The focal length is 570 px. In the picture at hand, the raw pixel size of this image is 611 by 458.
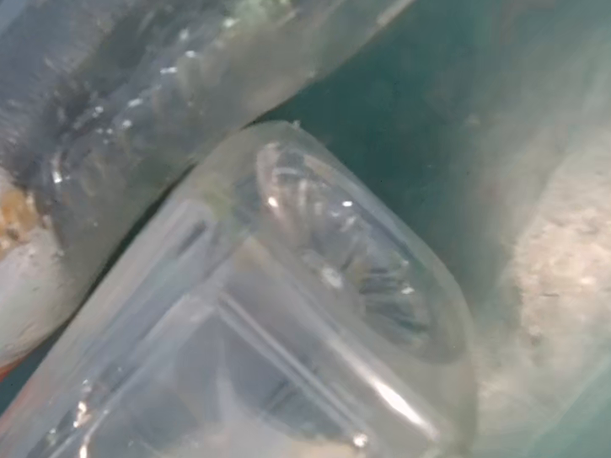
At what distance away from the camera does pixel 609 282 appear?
0.447ft

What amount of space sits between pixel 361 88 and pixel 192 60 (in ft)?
0.18

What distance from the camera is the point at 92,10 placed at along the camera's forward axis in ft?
0.26

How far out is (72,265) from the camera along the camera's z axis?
9.6cm

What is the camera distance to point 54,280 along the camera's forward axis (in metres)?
0.10

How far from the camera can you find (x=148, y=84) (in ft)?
0.27

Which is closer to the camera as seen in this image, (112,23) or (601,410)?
(112,23)

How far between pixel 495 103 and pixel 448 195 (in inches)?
0.87

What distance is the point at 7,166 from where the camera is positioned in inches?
3.37

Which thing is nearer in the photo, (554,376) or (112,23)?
(112,23)

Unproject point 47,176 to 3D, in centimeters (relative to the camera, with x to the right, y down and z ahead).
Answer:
(-4.1, -0.8, 8.7)

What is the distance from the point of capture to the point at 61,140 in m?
0.09

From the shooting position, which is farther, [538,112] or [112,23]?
[538,112]

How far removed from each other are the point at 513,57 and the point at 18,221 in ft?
0.34

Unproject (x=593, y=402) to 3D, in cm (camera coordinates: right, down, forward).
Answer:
(7.0, 3.9, 14.6)

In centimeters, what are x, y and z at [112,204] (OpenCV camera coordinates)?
(-3.2, -0.4, 9.3)

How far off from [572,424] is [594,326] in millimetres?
25

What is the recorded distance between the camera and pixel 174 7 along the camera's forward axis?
78mm

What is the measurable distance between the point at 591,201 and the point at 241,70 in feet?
0.29

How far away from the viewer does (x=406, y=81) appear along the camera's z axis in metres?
0.13
